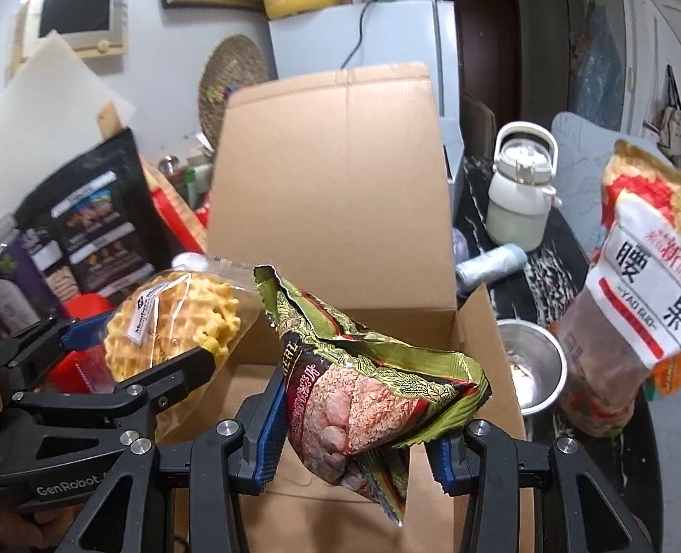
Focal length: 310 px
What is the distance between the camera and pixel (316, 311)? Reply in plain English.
Pixel (316, 311) has a depth from the camera of 4.3 in.
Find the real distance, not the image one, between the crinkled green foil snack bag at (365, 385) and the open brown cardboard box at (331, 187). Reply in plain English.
The real-world distance between the crinkled green foil snack bag at (365, 385) and the open brown cardboard box at (331, 187) is approximately 8.4 in.
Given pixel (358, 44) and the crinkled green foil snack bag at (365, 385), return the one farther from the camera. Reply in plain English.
Between the crinkled green foil snack bag at (365, 385) and pixel (358, 44), the one that lies farther from the camera is pixel (358, 44).
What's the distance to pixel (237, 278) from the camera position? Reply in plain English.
In camera coordinates, pixel (237, 278) has a depth of 6.9 in.
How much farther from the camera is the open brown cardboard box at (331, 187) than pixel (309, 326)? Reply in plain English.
The front-to-back separation from pixel (309, 326) back to the open brown cardboard box at (331, 187) is 6.3 in.
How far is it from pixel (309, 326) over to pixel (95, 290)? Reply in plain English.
A string stretched from pixel (309, 326) to pixel (95, 290) would measure 11.3 in.
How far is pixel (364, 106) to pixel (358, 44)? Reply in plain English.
Pixel (364, 106) and pixel (358, 44) sit about 23.0 in from each other.
